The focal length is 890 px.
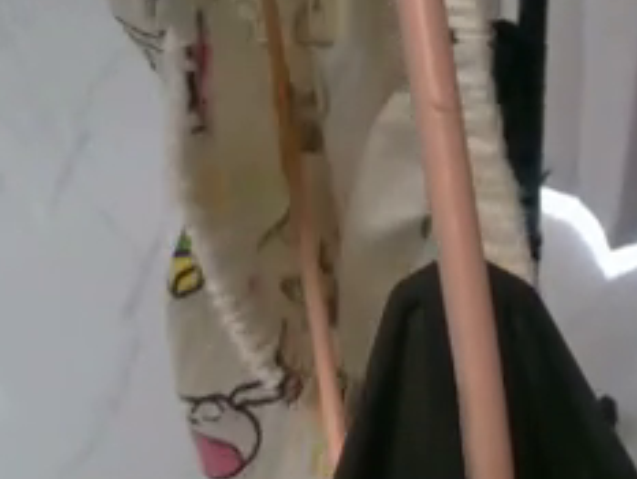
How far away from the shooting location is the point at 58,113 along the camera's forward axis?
1845 millimetres

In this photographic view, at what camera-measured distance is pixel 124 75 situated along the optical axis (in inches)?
73.31

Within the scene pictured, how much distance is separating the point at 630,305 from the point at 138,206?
87.3 centimetres

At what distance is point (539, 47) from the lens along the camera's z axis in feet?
2.047

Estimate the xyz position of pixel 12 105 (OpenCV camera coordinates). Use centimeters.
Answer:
(-62.2, -27.1, 188.6)

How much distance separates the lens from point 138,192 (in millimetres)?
1653

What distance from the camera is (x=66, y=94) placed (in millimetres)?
1878

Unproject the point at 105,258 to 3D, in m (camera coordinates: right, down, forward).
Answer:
(-0.365, 0.035, 1.563)

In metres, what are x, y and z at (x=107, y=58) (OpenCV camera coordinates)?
(-0.435, -0.375, 1.923)

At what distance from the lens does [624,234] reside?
1329 millimetres

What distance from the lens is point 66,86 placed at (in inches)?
74.44

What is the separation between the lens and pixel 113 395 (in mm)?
1364

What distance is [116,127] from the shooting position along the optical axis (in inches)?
70.20
